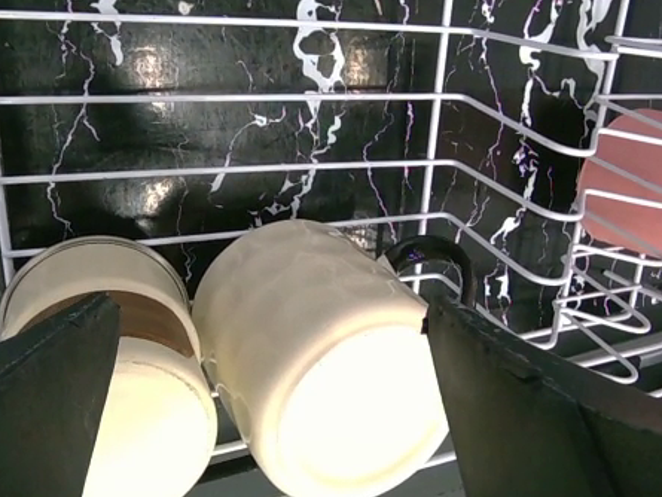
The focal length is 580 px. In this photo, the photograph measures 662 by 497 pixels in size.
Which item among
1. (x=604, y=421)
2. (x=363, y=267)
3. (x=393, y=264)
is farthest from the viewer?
(x=393, y=264)

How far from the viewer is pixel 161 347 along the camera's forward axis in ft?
0.548

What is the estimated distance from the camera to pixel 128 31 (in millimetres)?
224

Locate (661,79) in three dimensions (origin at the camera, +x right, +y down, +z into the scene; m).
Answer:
(0.202, -0.104, 0.368)

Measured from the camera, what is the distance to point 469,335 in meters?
0.124

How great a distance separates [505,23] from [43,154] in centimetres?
23.4

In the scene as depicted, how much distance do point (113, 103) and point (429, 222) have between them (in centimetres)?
17.6

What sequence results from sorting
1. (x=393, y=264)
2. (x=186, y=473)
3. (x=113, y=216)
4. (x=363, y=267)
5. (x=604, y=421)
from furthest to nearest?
(x=393, y=264)
(x=113, y=216)
(x=363, y=267)
(x=186, y=473)
(x=604, y=421)

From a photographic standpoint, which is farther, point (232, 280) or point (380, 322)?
point (232, 280)

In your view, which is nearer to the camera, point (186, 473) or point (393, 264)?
point (186, 473)

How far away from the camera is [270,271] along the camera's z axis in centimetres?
21.7

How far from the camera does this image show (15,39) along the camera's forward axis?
207 mm

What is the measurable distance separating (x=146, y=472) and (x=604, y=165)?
0.866 feet

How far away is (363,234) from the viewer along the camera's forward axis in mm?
305

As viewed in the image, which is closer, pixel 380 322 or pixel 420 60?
pixel 380 322

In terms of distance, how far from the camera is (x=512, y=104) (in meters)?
0.323

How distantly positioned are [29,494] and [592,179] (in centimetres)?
30.3

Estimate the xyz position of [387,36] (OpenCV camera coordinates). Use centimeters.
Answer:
(2.7, -10.1, 27.6)

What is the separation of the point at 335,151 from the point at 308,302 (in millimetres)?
112

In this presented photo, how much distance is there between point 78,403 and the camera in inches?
4.62

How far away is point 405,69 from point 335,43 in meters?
0.040

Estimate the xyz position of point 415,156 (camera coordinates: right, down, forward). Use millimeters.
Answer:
(44, -48, 305)

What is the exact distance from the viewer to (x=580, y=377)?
97 millimetres
